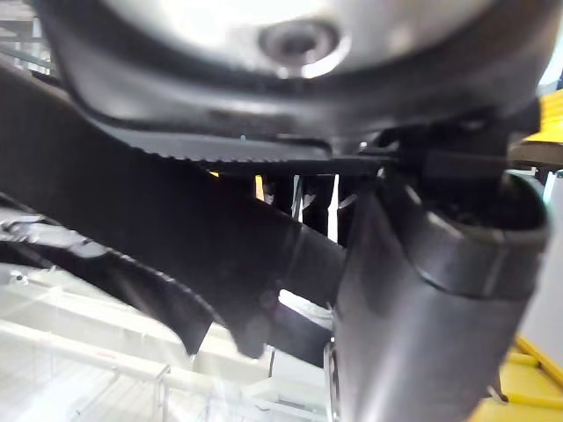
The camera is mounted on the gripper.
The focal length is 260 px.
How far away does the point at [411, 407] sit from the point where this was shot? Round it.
2 in
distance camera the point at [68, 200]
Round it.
3 in
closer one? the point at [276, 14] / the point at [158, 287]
the point at [276, 14]
